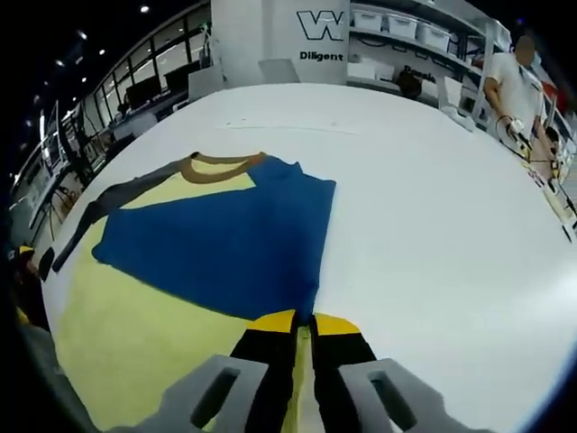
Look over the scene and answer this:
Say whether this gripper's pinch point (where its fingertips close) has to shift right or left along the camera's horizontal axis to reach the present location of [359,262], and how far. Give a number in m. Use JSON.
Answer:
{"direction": "right", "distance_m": 0.038}

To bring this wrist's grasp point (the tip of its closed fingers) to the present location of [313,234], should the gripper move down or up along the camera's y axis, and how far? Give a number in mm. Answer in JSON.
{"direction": "up", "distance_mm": 48}

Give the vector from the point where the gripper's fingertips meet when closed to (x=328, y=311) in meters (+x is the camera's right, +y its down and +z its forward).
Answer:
(0.010, 0.005, -0.004)

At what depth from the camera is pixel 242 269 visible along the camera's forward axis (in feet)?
0.46

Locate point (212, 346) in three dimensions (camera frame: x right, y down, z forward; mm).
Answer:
(-62, 86, 105)

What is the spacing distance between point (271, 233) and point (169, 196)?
16.5 cm

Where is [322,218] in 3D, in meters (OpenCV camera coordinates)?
(0.021, -0.006, 0.170)

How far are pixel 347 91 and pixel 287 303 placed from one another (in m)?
0.76

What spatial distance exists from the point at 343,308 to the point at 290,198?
0.11 metres

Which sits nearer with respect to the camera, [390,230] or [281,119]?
[390,230]

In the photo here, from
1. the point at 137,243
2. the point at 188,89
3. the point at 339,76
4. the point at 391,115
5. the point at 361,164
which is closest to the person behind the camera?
the point at 137,243

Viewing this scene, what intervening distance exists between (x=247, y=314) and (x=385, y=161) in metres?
0.25

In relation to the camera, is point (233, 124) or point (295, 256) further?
point (233, 124)

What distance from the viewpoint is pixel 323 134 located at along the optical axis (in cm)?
29.8

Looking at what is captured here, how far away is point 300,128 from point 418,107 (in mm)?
582

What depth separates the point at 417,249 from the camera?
15.2 centimetres

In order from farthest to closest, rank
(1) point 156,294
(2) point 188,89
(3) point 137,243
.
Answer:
1. (2) point 188,89
2. (3) point 137,243
3. (1) point 156,294

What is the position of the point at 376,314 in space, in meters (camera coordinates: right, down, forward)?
(0.056, 0.065, 0.120)

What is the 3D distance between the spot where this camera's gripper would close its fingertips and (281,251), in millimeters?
48

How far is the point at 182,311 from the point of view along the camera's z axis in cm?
12.0

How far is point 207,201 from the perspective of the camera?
0.19 meters

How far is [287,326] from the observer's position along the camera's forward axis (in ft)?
0.28

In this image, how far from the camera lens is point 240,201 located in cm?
18.7

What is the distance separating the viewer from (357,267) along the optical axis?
0.475 feet

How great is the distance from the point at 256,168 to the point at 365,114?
336mm

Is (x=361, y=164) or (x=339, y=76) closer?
(x=361, y=164)

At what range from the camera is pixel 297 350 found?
10.5 cm
